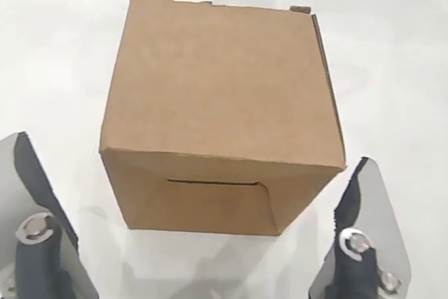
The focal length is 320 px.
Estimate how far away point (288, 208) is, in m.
0.132
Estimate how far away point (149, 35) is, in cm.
12.6
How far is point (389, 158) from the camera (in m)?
0.203
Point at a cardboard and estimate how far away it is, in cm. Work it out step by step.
Position in the image: (222, 134)
Endpoints: (106, 109), (338, 122)
Apparent size = sqrt((338 - 106)^2 + (122 - 109)^2) = 232 px
Real size: about 7.9 cm
Depth = focal length * real size / apparent size = 320 * 7.9 / 232 = 10.9 cm
